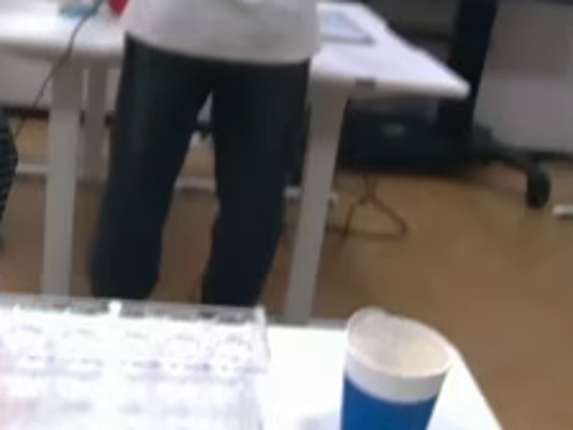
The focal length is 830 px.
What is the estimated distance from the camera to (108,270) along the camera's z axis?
5.416 ft

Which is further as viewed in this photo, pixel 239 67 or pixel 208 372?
pixel 239 67

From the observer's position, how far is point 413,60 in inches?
81.46

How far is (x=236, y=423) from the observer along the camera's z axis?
620mm

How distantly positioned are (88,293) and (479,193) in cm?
177.1

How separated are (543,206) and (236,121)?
2067 millimetres

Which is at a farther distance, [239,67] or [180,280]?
[180,280]

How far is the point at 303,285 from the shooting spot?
2105 mm

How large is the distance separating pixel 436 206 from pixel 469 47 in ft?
2.388

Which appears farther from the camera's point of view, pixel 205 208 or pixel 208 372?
pixel 205 208

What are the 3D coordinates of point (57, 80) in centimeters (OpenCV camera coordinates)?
(-51.3, -30.2, 183.9)

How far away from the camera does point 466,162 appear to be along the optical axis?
370.3 centimetres

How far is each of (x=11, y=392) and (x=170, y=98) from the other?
3.240ft

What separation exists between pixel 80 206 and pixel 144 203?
47.80 inches

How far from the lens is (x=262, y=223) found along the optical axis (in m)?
1.663

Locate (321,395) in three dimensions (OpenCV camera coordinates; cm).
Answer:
(2.8, 14.7, 69.1)

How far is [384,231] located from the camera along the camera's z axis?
2.880 metres

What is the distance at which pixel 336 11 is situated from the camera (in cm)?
263.6

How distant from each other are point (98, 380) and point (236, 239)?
3.548 ft

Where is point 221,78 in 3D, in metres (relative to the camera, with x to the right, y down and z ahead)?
(-0.122, -0.257, 1.544)

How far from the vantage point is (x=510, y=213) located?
3207mm

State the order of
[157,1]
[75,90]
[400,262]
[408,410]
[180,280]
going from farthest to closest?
[400,262] > [180,280] > [75,90] > [157,1] > [408,410]

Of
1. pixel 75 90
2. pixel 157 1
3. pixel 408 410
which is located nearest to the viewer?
pixel 408 410
